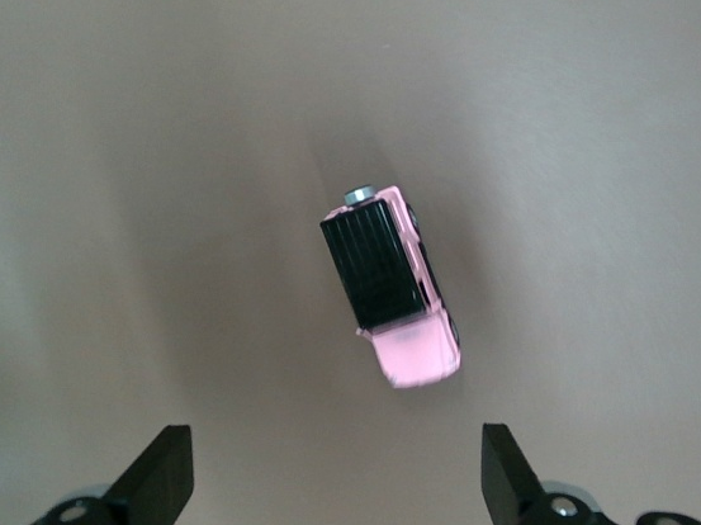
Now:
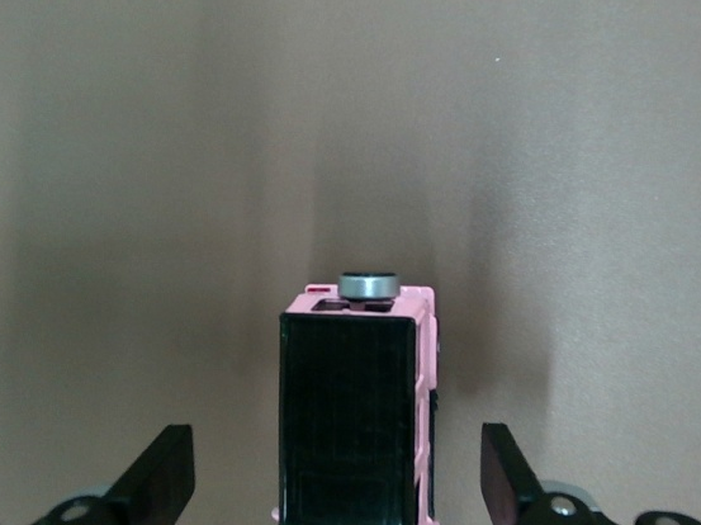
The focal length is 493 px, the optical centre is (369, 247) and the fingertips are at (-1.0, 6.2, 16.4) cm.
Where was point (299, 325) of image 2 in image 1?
[331, 225]
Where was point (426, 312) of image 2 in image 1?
[394, 197]
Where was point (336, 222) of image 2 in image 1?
[333, 172]
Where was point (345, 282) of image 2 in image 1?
[347, 197]
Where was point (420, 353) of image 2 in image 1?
[397, 217]
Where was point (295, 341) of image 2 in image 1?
[332, 233]
